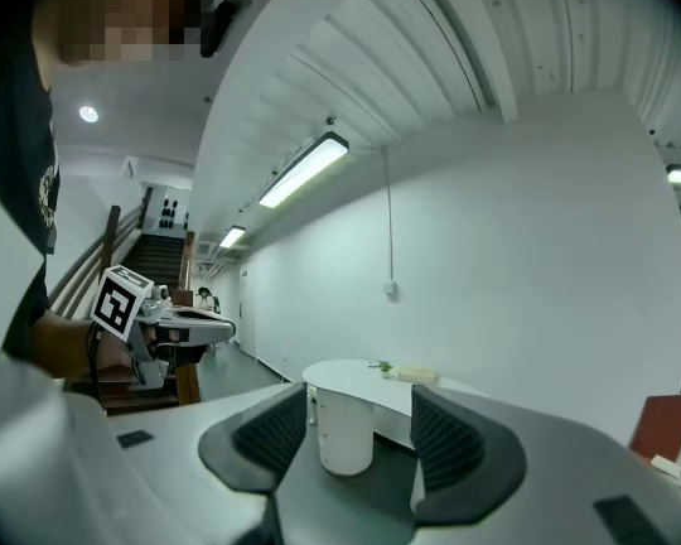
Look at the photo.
[request] Distance of the surface at column 215, row 162 from the lens? Roughly is fine.
[reply] Close to 1.5 m.
[request] Which object has the greater depth, the surface at column 431, row 374 or the surface at column 328, row 284?
[reply] The surface at column 328, row 284 is deeper.
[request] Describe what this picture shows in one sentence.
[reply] A wide-angle view past two black gripper fingers shows a white room with a curved white table, while a person on the left holds a device with a black-and-white marker on it.
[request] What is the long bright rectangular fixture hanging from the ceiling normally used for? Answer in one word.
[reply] Lighting
[request] I need to know: is the point near column 418, row 375 nearer the camera than the white curved table near column 339, row 375 is?
[reply] Yes.
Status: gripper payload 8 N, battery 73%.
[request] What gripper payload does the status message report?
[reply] The reported gripper payload is 8 N.
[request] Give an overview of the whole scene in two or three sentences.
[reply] The view is of an indoor space with white walls, a ribbed white ceiling and long hanging lights. A curved white table with a small green plant and a pale yellowish object on it stands near the wall, and a dark staircase with railings rises on the left. Black gripper fingers fill the bottom of the frame, and a person at the left edge holds a gripper-like device.
[request] Of the surface at column 208, row 211 and the surface at column 260, row 131, which is a longer way from the camera?
[reply] Farther: the surface at column 208, row 211
